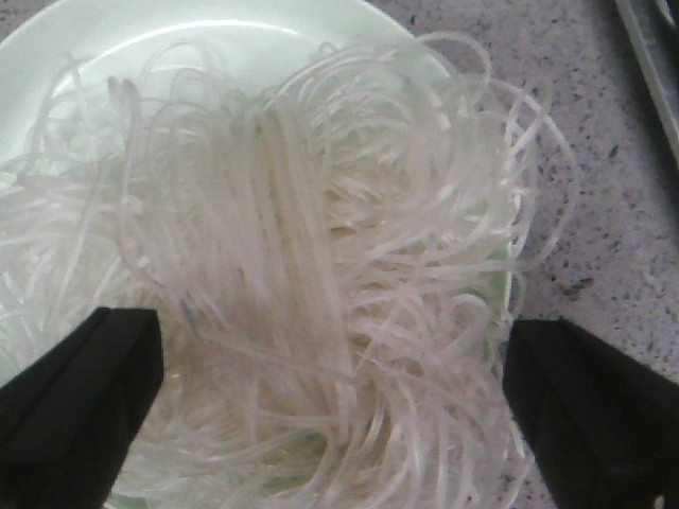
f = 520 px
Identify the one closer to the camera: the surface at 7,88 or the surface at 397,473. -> The surface at 397,473.
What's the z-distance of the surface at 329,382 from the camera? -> 5.7 inches.
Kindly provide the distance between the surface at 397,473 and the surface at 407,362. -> 1.2 inches.
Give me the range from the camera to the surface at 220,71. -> 7.4 inches.
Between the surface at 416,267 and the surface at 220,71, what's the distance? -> 3.9 inches.
